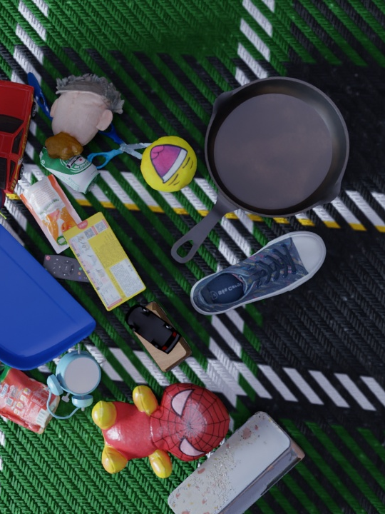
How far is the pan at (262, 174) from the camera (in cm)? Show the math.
Opposite edges: (326, 95), (177, 261)
Physical size ≈ 36.8 cm
Size in pixels = √((326 - 177)² + (261 - 95)²) = 223 px
Focal length ≈ 650 px
Distance from the camera = focal length × physical size / size in pixels = 650 × 36.8 / 223 = 107.3 cm
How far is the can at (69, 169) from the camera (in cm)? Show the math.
Opposite edges: (41, 149), (92, 183)
Physical size ≈ 10.2 cm
Size in pixels = √((92 - 41)² + (183 - 149)²) = 61 px
Distance from the camera = focal length × physical size / size in pixels = 650 × 10.2 / 61 = 108.7 cm
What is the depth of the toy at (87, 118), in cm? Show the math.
Opposite edges: (80, 75), (80, 154)
Physical size ≈ 13.0 cm
Size in pixels = 154 - 75 = 79 px
Distance from the camera = focal length × physical size / size in pixels = 650 × 13.0 / 79 = 107.0 cm
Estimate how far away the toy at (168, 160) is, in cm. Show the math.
Opposite edges: (140, 164), (197, 164)
Physical size ≈ 9.5 cm
Size in pixels = 197 - 140 = 57 px
Distance from the camera = focal length × physical size / size in pixels = 650 × 9.5 / 57 = 108.3 cm
